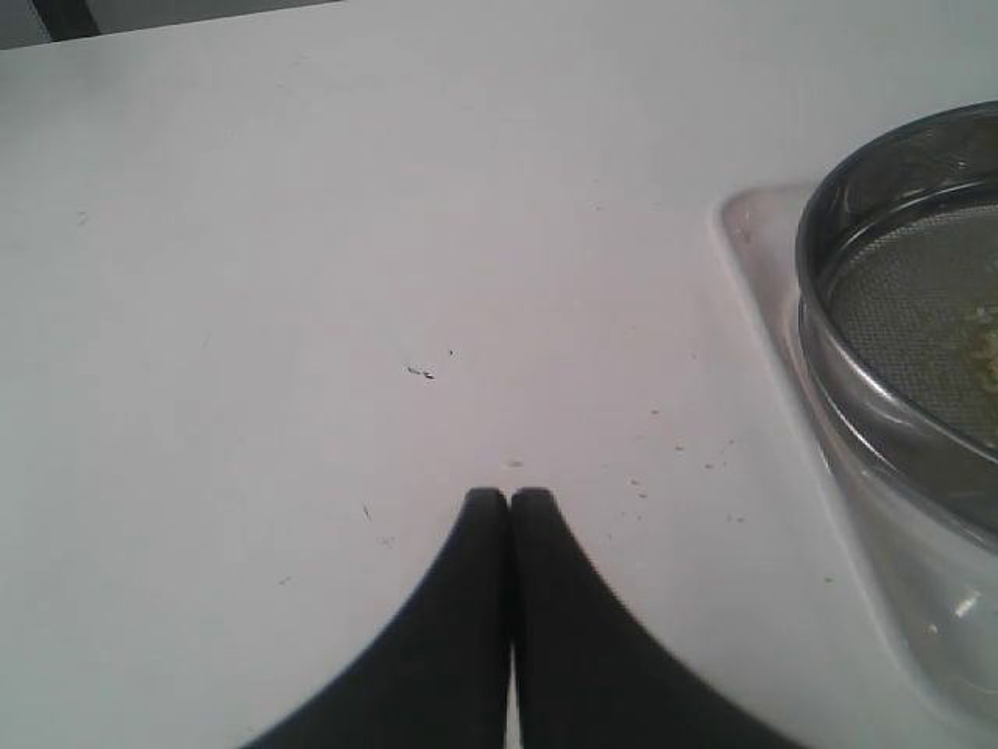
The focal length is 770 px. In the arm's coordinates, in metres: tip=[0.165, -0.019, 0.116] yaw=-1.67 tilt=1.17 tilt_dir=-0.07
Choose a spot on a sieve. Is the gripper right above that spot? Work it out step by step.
Sieve: pixel (898, 227)
Spot straight below the gripper: below the picture
Gap right in the picture ≈ 0.165 m
Gap up in the picture ≈ 0.212 m
Picture right, in the arm's axes = (cos(yaw), sin(yaw)) = (cos(-1.67), sin(-1.67)) = (-0.099, -0.995)
Picture up, in the arm's axes = (-sin(yaw), cos(yaw)) = (0.995, -0.099)
Move = gap right × picture right + gap up × picture up = 0.165 × (-0.099, -0.995) + 0.212 × (0.995, -0.099) = (0.195, -0.185) m
New position = tip + move = (0.165, -0.019) + (0.195, -0.185) = (0.360, -0.204) m
Distance to move = √(0.195² + (-0.185)²) = 0.269 m
Lined up (within 0.02 m)? 0.269 ≥ 0.02, so no
